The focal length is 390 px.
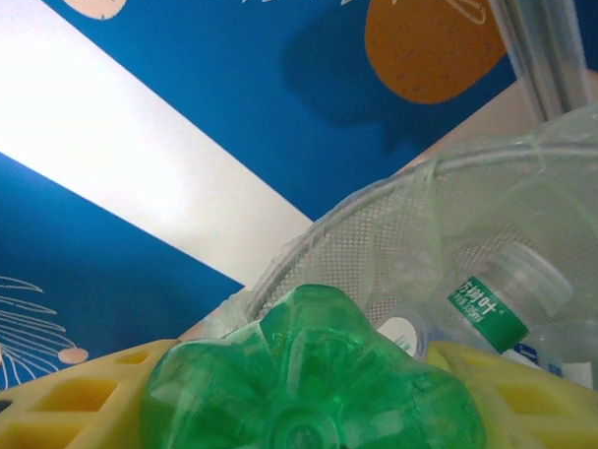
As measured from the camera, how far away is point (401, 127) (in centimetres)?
38.0

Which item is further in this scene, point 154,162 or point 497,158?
point 154,162

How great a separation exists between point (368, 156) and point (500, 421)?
0.350 metres

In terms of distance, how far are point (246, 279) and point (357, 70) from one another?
27.2 cm

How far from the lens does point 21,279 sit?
395mm

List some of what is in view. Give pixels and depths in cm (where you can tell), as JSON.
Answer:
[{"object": "bin", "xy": [400, 212], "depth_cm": 20.4}, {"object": "clear bottle", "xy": [499, 297]}]

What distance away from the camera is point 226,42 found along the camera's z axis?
0.293 metres

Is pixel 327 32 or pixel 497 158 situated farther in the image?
pixel 327 32

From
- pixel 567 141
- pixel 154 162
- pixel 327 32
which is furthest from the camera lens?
pixel 154 162

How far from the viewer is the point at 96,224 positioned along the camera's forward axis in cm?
37.3

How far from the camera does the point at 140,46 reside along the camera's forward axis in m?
0.281

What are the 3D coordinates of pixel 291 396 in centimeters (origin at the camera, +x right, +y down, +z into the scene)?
(-0.1, 3.0, 6.8)

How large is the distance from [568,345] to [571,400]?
20.6cm

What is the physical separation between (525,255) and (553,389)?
146 millimetres

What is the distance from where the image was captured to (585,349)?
0.735ft

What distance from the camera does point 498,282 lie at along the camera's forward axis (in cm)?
19.5

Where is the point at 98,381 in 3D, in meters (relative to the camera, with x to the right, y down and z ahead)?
(-0.037, 0.029, 0.072)

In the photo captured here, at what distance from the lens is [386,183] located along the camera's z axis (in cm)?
19.9
